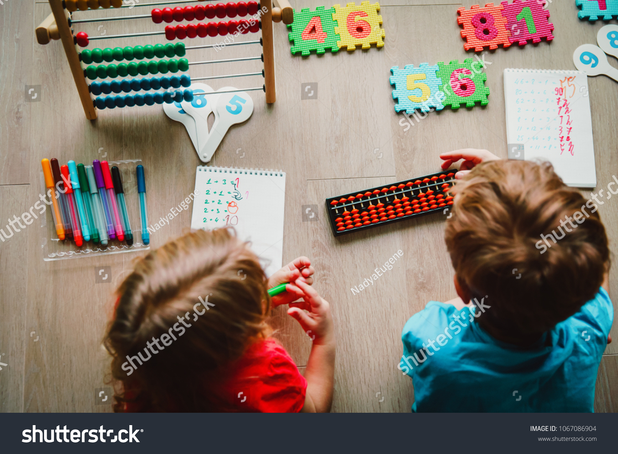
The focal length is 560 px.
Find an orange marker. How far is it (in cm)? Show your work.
Pixel: (53, 198)
Edges: (44, 159), (62, 238)
Apparent size = √((62 - 44)² + (238 - 159)²) = 81 px
Physical size ≈ 13.9 cm
Depth = focal length · physical size / apparent size = 560 · 13.9 / 81 = 96.1 cm
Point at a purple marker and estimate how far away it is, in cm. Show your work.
Pixel: (104, 197)
Edges: (95, 159), (113, 238)
Apparent size = √((113 - 95)² + (238 - 159)²) = 81 px
Physical size ≈ 13.8 cm
Depth = focal length · physical size / apparent size = 560 · 13.8 / 81 = 95.4 cm
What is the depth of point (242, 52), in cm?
103.0
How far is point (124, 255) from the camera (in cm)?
95.6
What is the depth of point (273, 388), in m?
0.801
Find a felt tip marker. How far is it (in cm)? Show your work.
Pixel: (71, 206)
Edges: (64, 165), (80, 245)
Apparent size = √((80 - 64)² + (245 - 165)²) = 82 px
Physical size ≈ 13.8 cm
Depth = focal length · physical size / apparent size = 560 · 13.8 / 82 = 94.2 cm
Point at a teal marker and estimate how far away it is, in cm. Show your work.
Pixel: (79, 200)
Edges: (70, 161), (87, 241)
Apparent size = √((87 - 70)² + (241 - 161)²) = 82 px
Physical size ≈ 13.7 cm
Depth = focal length · physical size / apparent size = 560 · 13.7 / 82 = 93.6 cm
